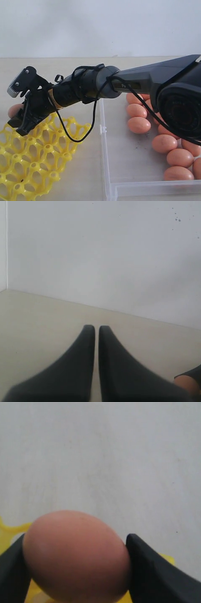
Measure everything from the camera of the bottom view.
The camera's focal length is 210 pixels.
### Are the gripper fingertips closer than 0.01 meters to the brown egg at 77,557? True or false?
False.

